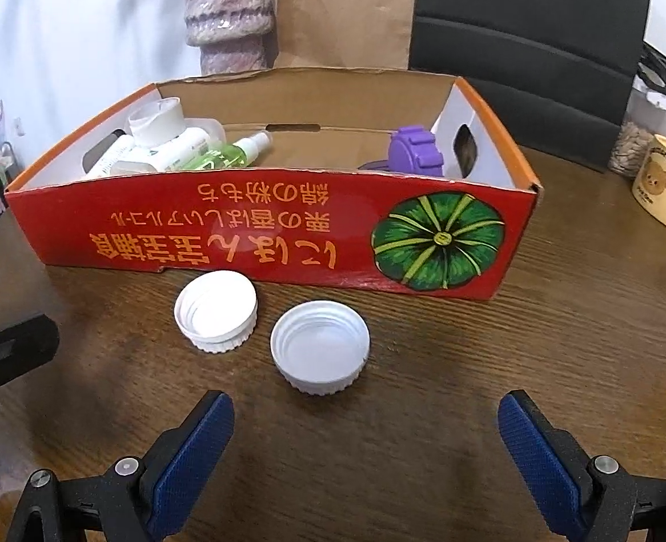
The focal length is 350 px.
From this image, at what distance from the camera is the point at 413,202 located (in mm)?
136

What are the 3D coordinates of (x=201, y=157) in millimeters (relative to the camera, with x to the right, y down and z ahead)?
(-96, -82, 232)

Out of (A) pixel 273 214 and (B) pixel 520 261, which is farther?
(B) pixel 520 261

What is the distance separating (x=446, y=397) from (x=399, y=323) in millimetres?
43

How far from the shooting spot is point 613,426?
0.372ft

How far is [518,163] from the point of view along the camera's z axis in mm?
142

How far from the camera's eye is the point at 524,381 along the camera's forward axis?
0.14 m

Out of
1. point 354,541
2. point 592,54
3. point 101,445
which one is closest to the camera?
point 354,541

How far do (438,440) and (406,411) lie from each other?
0.71 inches

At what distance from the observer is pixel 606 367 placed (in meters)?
0.14

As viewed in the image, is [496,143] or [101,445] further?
[496,143]

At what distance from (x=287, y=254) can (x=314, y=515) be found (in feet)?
0.38

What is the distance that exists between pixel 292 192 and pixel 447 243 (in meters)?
0.07

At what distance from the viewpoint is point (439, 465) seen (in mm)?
114

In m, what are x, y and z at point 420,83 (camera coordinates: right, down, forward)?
(0.078, -0.179, 0.291)

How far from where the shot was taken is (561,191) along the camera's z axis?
0.872 feet

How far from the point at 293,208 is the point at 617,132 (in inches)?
14.75

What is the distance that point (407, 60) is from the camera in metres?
0.37

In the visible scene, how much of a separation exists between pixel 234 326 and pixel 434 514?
0.11 meters

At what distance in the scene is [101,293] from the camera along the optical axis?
18.5 centimetres

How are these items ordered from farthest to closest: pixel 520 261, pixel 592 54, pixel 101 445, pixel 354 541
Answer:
1. pixel 592 54
2. pixel 520 261
3. pixel 101 445
4. pixel 354 541

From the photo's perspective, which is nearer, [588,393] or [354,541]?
[354,541]

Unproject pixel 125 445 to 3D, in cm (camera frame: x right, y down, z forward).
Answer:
(-9.2, 7.3, 12.0)
